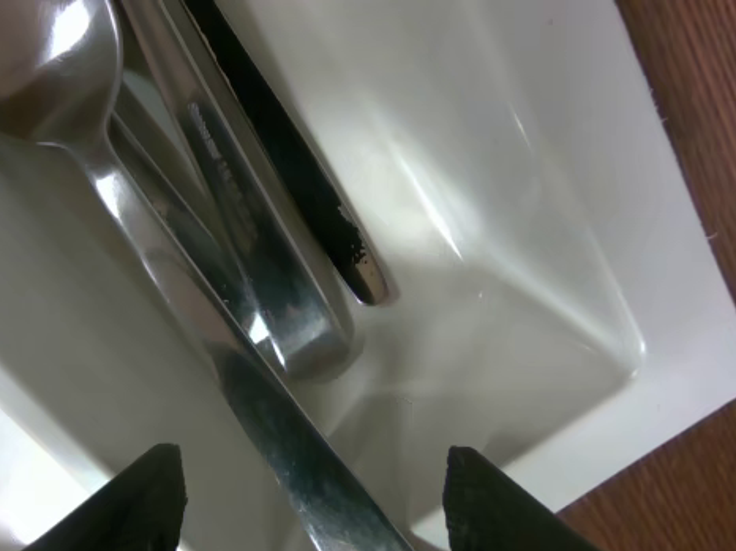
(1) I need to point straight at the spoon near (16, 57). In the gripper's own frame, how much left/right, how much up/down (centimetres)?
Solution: 5.2 centimeters left and 7.0 centimeters up
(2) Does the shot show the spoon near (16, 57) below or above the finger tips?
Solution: Above
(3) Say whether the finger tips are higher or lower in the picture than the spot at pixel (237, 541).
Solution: Higher
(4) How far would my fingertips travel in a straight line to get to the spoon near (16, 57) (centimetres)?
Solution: Around 9.1 centimeters
